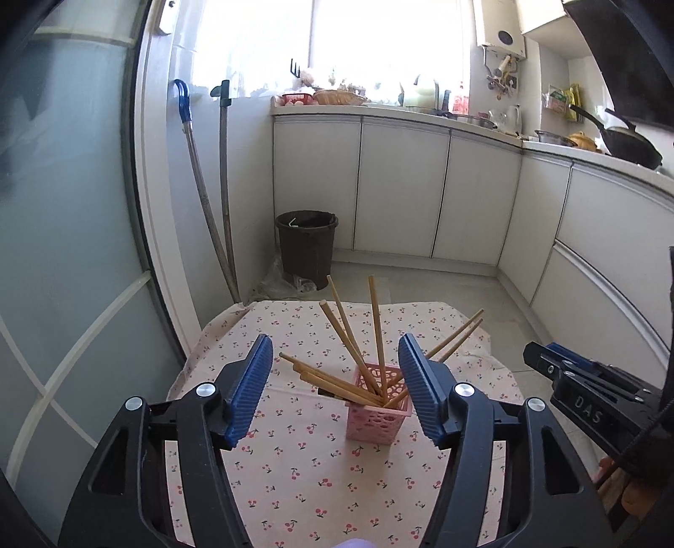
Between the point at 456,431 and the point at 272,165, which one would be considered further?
the point at 272,165

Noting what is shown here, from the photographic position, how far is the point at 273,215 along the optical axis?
1210 millimetres

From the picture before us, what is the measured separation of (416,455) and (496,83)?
196.5 centimetres

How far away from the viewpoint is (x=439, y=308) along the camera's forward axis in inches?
23.06

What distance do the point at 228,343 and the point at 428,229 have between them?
3.411 ft

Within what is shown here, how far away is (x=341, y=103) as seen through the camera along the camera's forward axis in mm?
1029

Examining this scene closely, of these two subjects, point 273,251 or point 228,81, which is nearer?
point 228,81

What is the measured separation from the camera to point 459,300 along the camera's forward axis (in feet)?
3.621

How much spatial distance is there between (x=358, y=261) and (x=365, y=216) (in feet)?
0.792

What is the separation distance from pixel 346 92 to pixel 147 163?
1063mm

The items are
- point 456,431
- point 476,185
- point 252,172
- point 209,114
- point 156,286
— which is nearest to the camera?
point 456,431

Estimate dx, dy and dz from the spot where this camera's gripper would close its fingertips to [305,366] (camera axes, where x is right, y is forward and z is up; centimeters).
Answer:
(-2.6, 7.4, -4.1)

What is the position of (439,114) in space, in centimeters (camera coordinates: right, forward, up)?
(58.8, 119.9, 91.9)

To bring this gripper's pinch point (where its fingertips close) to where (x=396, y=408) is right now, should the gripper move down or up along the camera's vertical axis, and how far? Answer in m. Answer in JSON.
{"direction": "down", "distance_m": 0.131}

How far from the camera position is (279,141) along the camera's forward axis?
1.060 metres

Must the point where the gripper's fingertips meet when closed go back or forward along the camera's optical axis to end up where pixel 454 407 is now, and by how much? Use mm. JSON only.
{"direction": "back", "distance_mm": 58}

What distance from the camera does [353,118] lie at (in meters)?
0.980

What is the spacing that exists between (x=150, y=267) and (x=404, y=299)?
0.966 metres

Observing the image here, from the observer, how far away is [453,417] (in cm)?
7.0

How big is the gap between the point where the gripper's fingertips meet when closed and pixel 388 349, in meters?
0.371

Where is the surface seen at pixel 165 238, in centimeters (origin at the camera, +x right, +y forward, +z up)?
(-27.9, 35.4, 5.9)

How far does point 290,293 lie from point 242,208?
1.232 feet

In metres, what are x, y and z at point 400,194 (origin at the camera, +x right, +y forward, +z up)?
(0.290, 1.125, 0.367)

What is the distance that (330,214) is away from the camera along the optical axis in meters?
1.122

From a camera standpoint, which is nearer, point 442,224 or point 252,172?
point 252,172

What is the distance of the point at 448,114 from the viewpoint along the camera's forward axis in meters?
1.116

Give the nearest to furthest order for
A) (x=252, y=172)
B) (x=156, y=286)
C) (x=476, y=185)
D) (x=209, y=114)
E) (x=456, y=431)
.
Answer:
(x=456, y=431), (x=156, y=286), (x=209, y=114), (x=252, y=172), (x=476, y=185)
